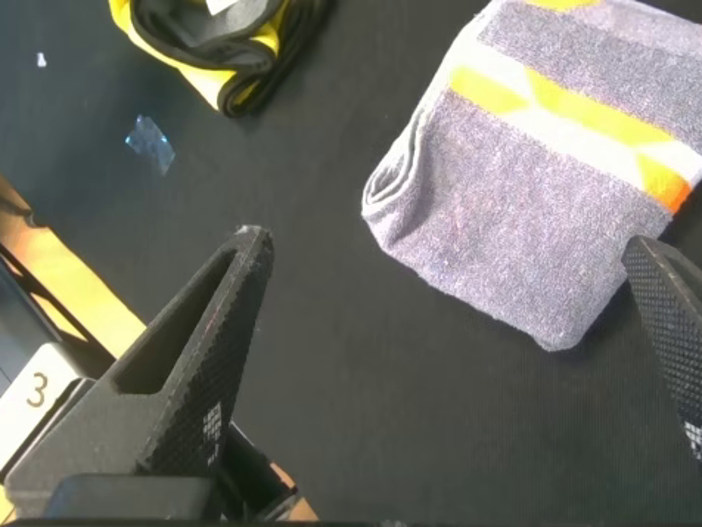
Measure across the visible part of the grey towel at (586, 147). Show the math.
True size ≈ 16.4 cm
Opposite edges: (451, 46), (673, 212)
Apparent size = √((673 - 451)² + (212 - 46)²) = 277 px
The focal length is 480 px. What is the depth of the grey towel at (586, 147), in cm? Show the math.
Depth = focal length · true size / apparent size = 480 · 16.4 / 277 = 28.4 cm
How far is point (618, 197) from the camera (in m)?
0.26
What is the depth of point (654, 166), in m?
0.26
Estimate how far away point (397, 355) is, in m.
0.36
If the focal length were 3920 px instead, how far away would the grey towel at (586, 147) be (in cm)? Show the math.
Depth = focal length · true size / apparent size = 3920 · 16.4 / 277 = 232.1 cm
